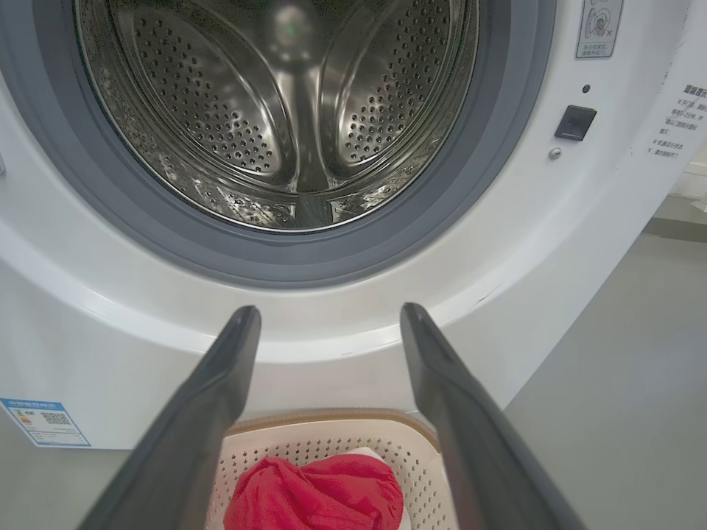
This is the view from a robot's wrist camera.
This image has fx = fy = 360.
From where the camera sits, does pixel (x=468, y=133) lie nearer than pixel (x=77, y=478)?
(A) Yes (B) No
(A) Yes

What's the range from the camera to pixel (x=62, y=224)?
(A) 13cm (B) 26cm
(B) 26cm

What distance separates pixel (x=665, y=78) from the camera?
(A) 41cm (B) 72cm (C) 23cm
(C) 23cm

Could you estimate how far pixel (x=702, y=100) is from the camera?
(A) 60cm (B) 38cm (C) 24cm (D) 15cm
(C) 24cm

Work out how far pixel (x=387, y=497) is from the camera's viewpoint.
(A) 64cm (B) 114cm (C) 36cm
(C) 36cm

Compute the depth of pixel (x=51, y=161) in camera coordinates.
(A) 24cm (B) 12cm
(A) 24cm

